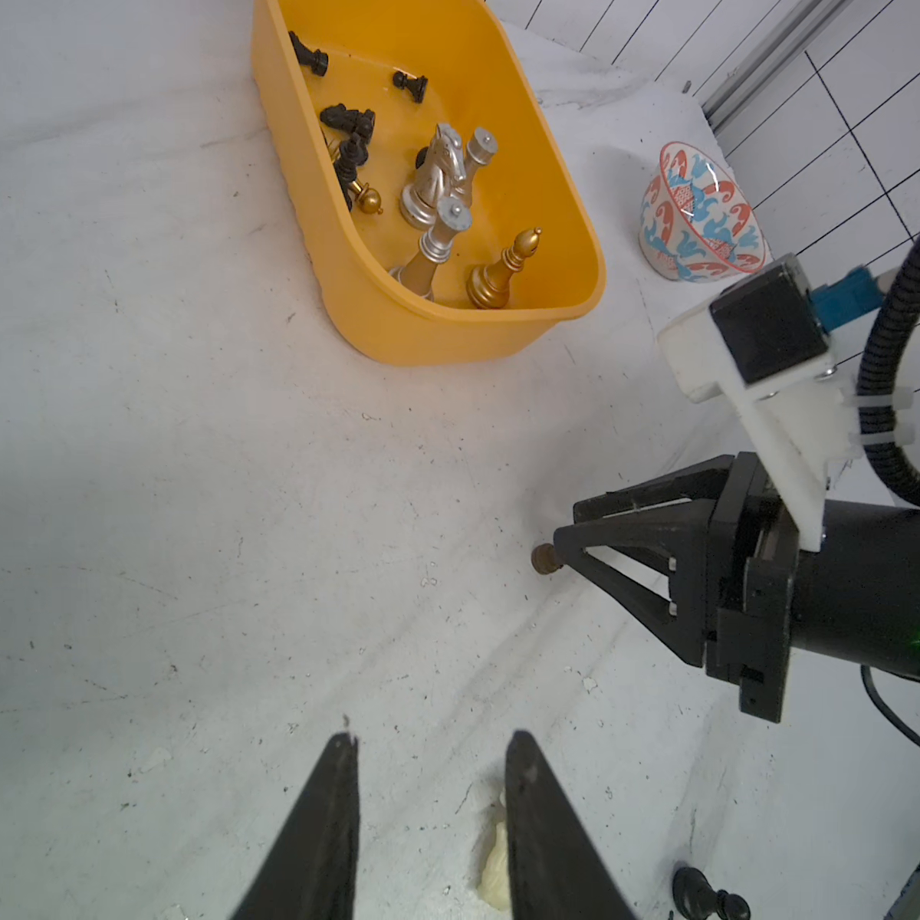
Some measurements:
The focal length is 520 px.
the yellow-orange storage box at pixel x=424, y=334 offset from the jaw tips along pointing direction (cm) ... 18.2
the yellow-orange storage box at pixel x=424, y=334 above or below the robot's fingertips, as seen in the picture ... above
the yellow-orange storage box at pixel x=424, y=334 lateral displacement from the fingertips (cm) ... right 0.2
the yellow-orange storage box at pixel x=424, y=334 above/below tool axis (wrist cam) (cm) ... up 2.8
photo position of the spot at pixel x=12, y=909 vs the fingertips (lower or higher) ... lower
